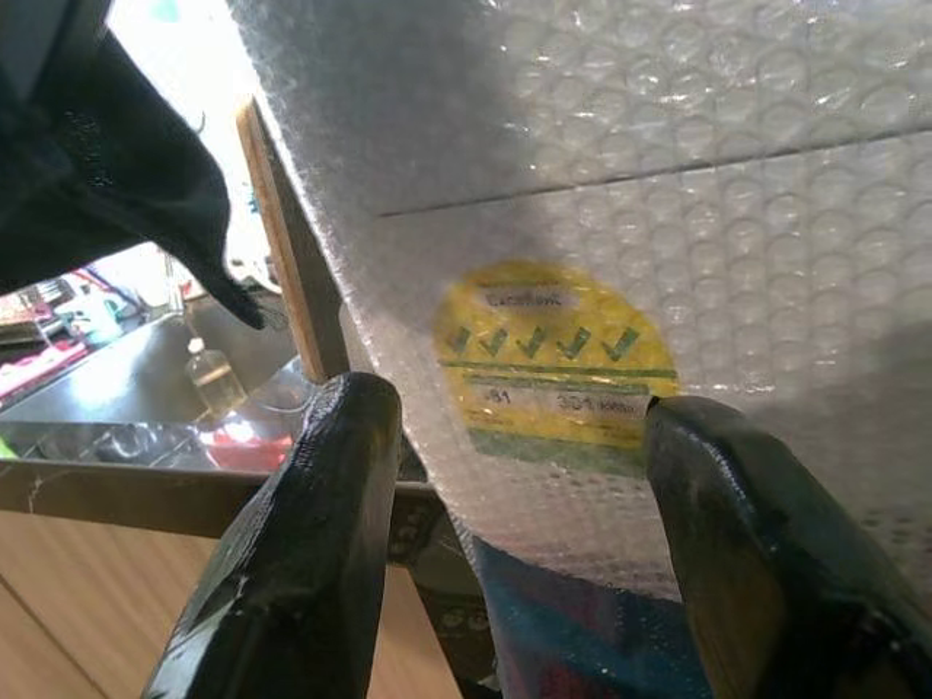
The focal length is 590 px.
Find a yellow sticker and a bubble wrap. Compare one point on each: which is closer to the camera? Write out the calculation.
Yellow sticker: pixel (548, 357), depth ≈ 18.0 cm
Bubble wrap: pixel (720, 156), depth ≈ 12.8 cm
Depths: 12.8 < 18.0
Closer to the camera: bubble wrap
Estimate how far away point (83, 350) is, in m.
0.999
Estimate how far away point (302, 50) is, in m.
0.163
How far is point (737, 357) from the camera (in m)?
0.152
